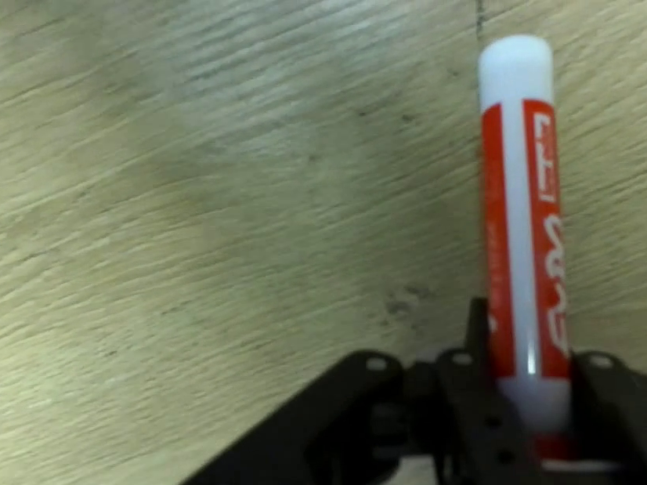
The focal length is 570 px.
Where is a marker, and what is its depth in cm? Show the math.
Position in the image: (529, 345)
Edges: (485, 237), (562, 234)
Apparent size = √((562 - 485)² + (237 - 234)²) = 77 px
True size ≈ 1.8 cm
Distance = focal length · true size / apparent size = 570 · 1.8 / 77 = 13.3 cm
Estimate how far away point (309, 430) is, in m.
0.103
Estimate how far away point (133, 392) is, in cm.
21.9
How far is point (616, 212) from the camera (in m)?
0.201
